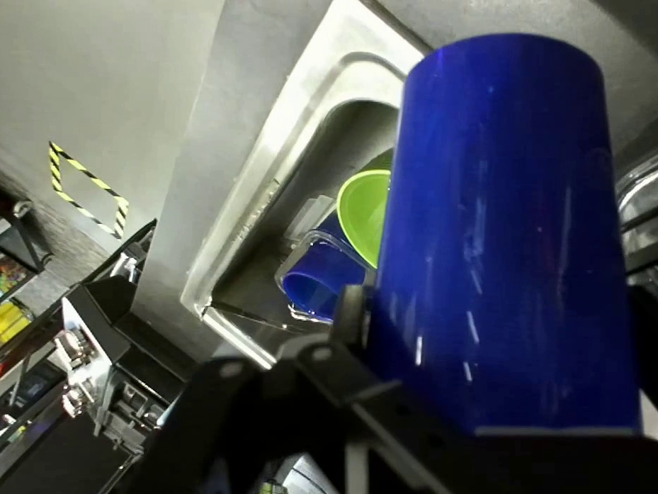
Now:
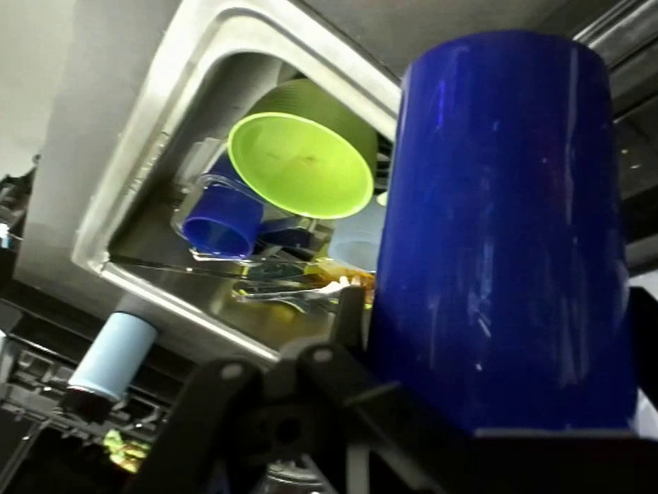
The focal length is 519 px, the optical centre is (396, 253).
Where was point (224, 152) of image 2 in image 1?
[334, 210]
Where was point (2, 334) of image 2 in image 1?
[109, 362]
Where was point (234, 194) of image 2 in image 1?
[338, 254]
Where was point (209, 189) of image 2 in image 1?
[314, 246]
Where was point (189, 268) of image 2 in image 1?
[284, 325]
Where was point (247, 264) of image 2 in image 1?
hidden
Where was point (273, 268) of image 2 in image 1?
hidden
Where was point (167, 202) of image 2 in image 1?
[275, 255]
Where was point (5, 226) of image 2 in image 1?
[134, 261]
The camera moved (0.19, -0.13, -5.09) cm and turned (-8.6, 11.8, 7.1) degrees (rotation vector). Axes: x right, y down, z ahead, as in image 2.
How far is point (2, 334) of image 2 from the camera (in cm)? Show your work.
Same point in image 1: (109, 362)
Lens distortion: small
Corrected for the turn = (109, 362) rotated by (8.6, -11.8, -7.1) degrees = (-26, 338)
Disparity in x = -26 − 2 = -28 px
Pixels from centre = -26 − 396 = -422 px
Depth = (focal length × move right − pixels from centre × move ahead) ÷ disparity = (519 × 0.19 − (-422) × (-5.09)) ÷ (-28) = (98.61 − 2147.98) ÷ (-28) = -2049.37 ÷ (-28) = 73.2 cm
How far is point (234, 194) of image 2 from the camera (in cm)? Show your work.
Same point in image 1: (338, 254)
Lens distortion: small
Corrected for the turn = (338, 254) rotated by (8.6, -11.8, -7.1) degrees = (220, 188)
Disparity in x = 220 − 234 = -14 px
Pixels from centre = 220 − 396 = -176 px
Depth = (focal length × move right − pixels from centre × move ahead) ÷ disparity = (519 × 0.19 − (-176) × (-5.09)) ÷ (-14) = (98.61 − 895.84) ÷ (-14) = -797.23 ÷ (-14) = 56.9 cm
